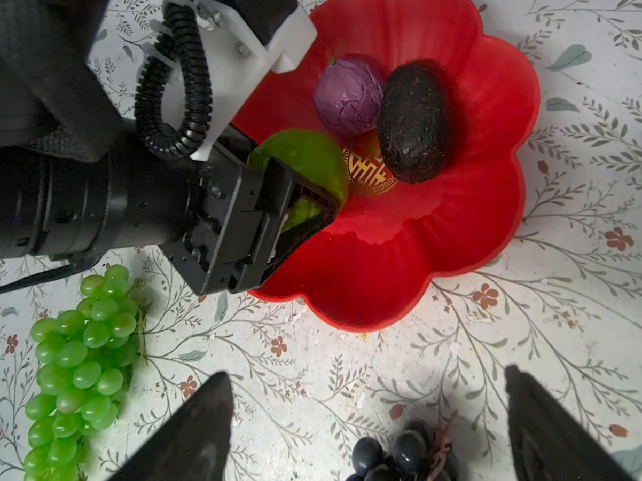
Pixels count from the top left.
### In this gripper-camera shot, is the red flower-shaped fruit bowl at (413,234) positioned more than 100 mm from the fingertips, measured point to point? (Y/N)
Y

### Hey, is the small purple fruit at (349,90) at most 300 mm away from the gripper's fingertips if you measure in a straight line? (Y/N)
Y

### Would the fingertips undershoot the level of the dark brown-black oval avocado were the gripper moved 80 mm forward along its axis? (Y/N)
Y

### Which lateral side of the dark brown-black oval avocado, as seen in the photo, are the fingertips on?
left

